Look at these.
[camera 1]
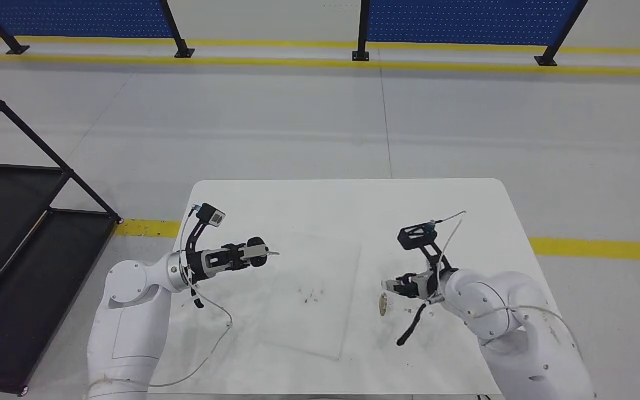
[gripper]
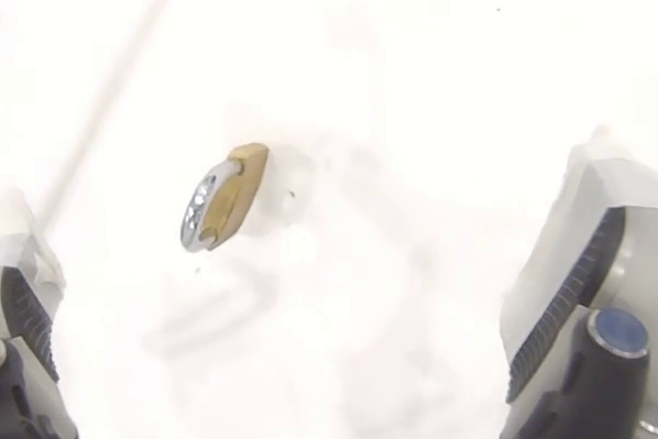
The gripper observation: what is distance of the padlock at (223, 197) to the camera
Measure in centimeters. 22cm.
